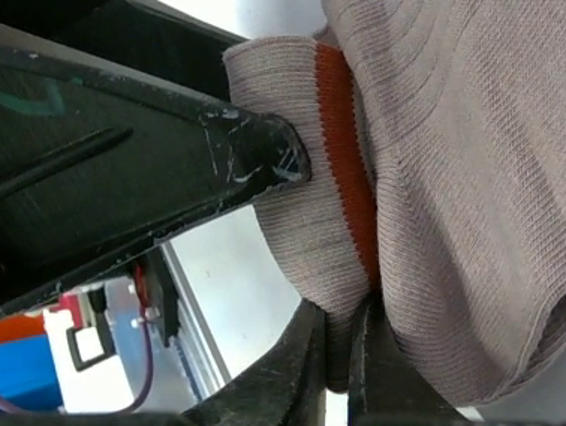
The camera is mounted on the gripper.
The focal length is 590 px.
The depth of point <252, 68> is 0.132 m.
The depth of point <544, 186> is 0.091 m.
The depth of point <455, 107> is 0.107 m.
The depth of point <337, 135> is 0.131 m.
The depth of point <431, 131> is 0.115 m.
The depth of point <304, 407> is 0.081 m.
The distance between the camera and point <240, 87> comes out to 0.135 m.
The Euclidean distance from point <240, 87> to point <455, 107> measures 0.050 m.
